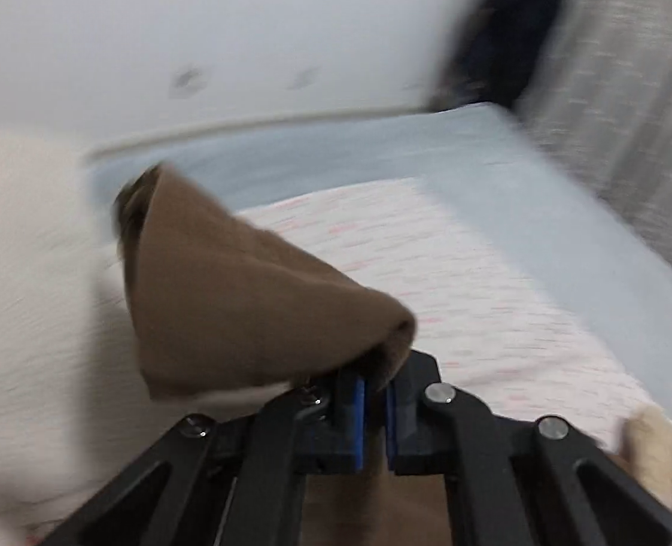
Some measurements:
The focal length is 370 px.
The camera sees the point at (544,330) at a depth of 42 cm.
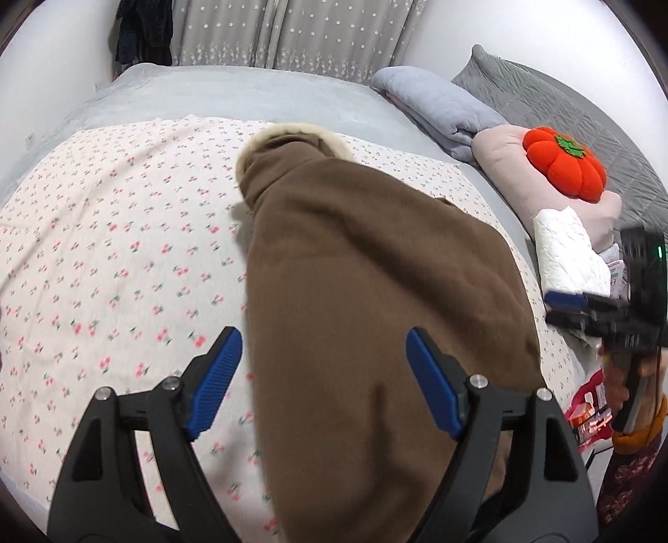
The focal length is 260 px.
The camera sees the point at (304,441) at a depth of 13 cm.
